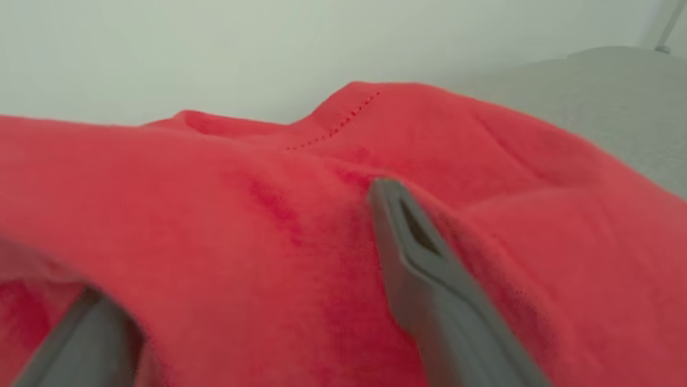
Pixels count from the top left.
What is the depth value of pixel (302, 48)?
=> 470 mm
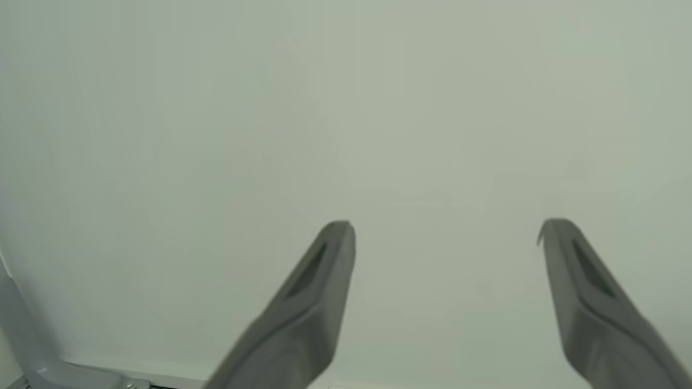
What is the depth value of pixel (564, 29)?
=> 358 mm
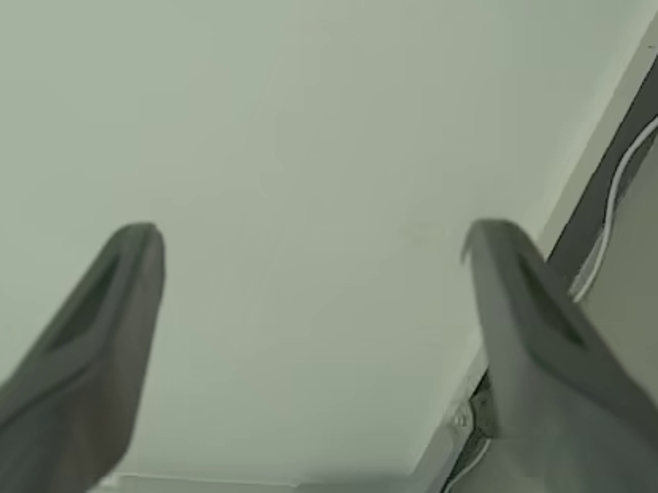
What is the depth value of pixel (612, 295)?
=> 744 mm
